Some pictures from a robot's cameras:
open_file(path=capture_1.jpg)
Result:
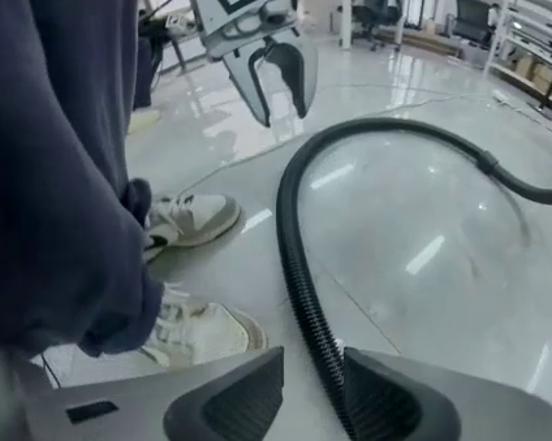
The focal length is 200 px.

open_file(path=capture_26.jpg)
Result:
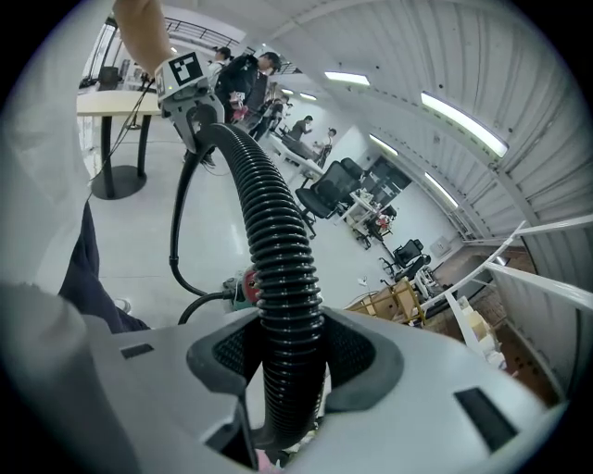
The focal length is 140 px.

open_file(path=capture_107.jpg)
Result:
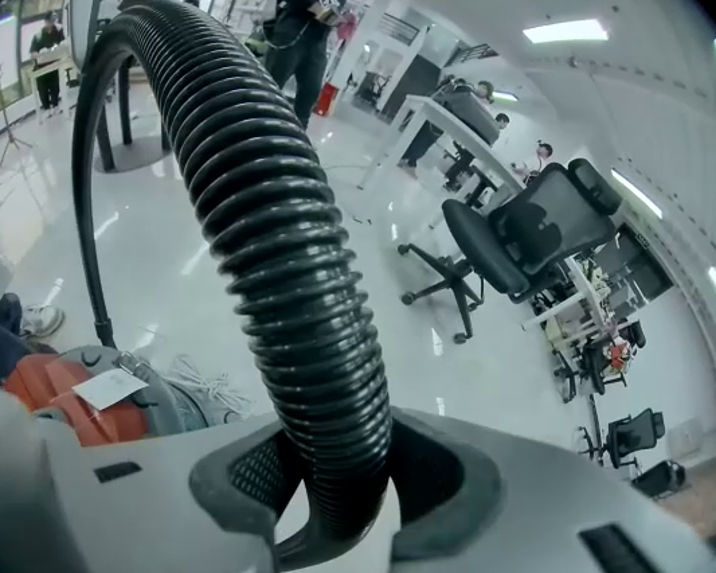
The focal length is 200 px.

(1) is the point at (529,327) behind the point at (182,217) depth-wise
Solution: yes
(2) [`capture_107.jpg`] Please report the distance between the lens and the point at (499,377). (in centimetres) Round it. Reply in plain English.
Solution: By my estimate, the point at (499,377) is 106 cm from the camera.
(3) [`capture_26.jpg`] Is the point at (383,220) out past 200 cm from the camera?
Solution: yes
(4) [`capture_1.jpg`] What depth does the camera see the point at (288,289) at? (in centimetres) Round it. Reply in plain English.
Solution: The point at (288,289) has a depth from the camera of 26 cm.
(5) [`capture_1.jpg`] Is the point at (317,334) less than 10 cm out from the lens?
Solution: no
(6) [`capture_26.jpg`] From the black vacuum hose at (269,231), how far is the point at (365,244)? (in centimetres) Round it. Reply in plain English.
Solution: The black vacuum hose at (269,231) and the point at (365,244) sit about 392 cm from each other.
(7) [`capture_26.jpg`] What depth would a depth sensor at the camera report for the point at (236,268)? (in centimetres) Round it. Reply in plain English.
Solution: The distance between the lens and the point at (236,268) is 103 cm.
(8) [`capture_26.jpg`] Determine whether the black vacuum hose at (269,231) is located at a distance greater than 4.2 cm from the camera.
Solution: yes
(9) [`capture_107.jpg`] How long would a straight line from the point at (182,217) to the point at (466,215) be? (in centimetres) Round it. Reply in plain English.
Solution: As the crow flies, the point at (182,217) to the point at (466,215) is 128 cm.
